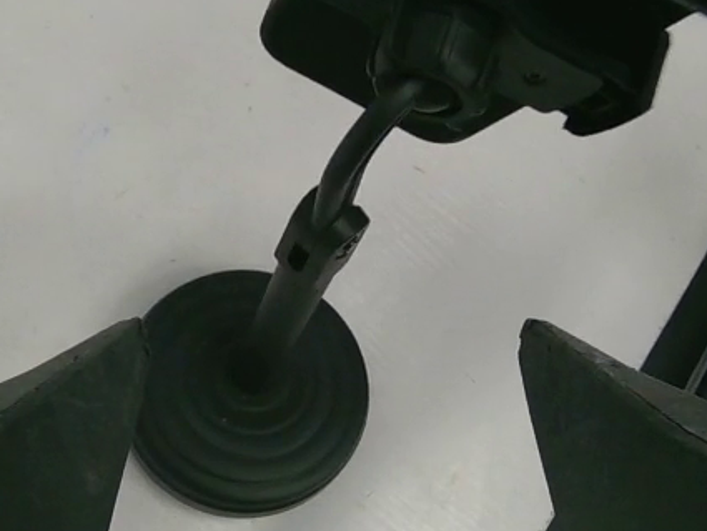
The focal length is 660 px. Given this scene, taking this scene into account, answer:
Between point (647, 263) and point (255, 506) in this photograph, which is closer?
point (255, 506)

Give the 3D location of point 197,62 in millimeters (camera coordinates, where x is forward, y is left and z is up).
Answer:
(362, 88, 113)

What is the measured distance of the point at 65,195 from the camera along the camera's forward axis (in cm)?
31.5

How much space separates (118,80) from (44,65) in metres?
0.038

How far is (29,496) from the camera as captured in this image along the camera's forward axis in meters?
0.093

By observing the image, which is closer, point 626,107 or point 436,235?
point 626,107

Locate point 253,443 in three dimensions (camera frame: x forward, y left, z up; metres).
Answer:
(0.284, 0.044, -0.078)

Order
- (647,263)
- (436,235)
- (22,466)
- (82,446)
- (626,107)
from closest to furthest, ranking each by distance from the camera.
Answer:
(22,466) → (82,446) → (626,107) → (436,235) → (647,263)

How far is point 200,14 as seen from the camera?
0.374 m

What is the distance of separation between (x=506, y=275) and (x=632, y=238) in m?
0.094

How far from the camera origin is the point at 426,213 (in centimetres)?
36.6

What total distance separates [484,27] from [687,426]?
0.089 metres

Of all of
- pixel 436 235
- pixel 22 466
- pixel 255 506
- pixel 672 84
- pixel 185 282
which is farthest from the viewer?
pixel 672 84

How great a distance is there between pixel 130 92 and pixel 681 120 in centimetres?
35.9

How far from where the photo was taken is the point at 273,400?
0.292m

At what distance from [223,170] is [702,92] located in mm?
347

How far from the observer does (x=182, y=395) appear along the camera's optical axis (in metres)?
0.282

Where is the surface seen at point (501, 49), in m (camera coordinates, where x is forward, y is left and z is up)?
(0.145, -0.033, 0.048)

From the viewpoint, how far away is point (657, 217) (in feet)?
1.352

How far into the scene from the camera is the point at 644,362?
0.372 metres

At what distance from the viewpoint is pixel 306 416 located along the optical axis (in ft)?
0.968

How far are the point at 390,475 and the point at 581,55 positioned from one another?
22.3 cm

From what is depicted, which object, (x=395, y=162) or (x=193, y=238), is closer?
(x=193, y=238)
